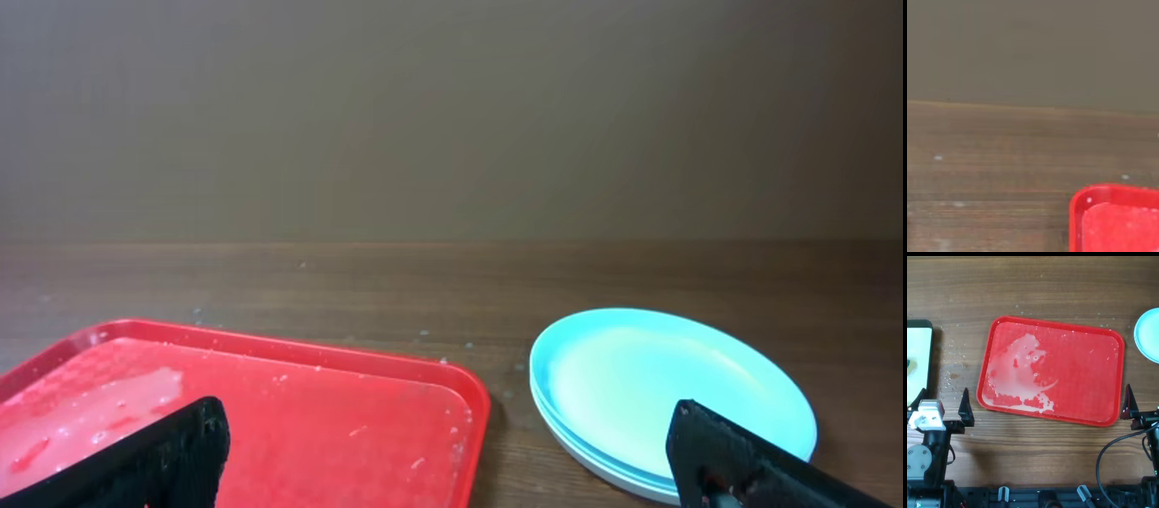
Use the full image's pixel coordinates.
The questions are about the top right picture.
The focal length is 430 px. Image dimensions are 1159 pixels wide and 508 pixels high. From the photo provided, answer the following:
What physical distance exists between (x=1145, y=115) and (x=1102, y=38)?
0.435ft

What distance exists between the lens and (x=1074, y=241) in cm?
35.1

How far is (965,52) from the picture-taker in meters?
0.582

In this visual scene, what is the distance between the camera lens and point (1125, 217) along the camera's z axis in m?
0.403

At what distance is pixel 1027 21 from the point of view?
570 millimetres

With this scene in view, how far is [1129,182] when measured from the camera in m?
0.465

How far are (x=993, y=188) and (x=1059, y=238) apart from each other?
9.3cm

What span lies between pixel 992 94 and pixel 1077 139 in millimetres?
148

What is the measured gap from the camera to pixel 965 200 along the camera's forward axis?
1.325ft

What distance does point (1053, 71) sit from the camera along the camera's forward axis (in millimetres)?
605

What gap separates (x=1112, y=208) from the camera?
0.414 m

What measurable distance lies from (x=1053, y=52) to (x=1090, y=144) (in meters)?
0.143

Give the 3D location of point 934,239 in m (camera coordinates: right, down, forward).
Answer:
(-0.083, 0.096, 0.350)

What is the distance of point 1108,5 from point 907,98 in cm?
30.2

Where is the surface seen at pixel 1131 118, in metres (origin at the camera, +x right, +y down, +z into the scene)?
(0.139, -0.010, 0.618)

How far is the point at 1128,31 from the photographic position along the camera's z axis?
588mm

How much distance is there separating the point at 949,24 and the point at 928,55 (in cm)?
5.2

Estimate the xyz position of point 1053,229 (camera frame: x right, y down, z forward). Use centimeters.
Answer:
(1.8, 9.4, 38.0)
